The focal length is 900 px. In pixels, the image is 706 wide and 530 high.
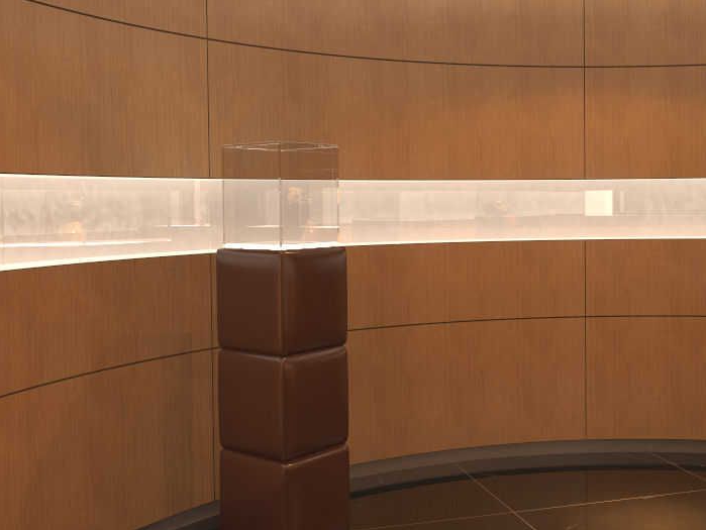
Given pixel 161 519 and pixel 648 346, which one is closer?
pixel 161 519

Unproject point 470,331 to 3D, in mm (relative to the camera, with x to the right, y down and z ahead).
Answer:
(765, 434, 5829)

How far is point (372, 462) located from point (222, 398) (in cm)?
161

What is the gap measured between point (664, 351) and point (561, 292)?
80 cm

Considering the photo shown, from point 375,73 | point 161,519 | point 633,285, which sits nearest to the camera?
point 161,519

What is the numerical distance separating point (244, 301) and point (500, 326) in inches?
87.0

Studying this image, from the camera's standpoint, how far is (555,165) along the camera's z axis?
585cm

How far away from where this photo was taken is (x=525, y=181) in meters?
5.84

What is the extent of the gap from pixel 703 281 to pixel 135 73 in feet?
12.5

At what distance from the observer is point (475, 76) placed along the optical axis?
18.8 ft

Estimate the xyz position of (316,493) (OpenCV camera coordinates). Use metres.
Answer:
(-0.17, 1.08, 4.30)

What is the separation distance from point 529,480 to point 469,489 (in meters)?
0.42

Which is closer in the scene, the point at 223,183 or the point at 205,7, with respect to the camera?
the point at 223,183

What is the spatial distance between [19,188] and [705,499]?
399cm

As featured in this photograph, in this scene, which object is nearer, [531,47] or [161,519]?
[161,519]

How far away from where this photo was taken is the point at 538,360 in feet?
19.5

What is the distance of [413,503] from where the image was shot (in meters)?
5.15

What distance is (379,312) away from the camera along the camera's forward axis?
5.59 metres

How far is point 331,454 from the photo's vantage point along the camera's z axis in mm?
4381

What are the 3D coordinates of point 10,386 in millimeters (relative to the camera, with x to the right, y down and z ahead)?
(-1423, 502, 3843)

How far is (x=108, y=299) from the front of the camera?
14.3 feet

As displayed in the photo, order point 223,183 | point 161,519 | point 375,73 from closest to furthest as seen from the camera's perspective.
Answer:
point 223,183 < point 161,519 < point 375,73

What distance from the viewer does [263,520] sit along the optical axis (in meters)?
4.26
